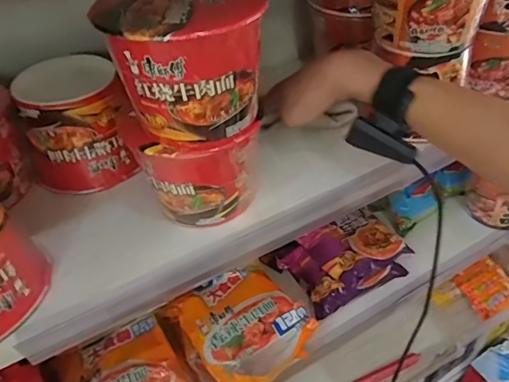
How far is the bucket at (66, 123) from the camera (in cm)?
49.5
